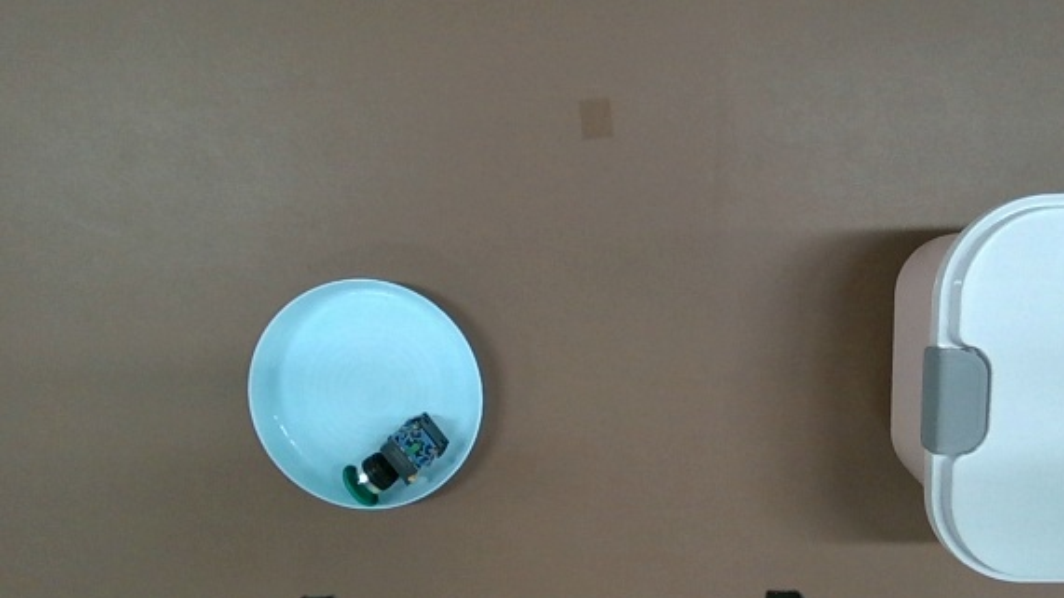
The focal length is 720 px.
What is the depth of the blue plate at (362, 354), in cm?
57.5
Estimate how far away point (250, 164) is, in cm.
56.6
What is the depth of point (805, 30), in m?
0.546
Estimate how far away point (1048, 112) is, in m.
0.550
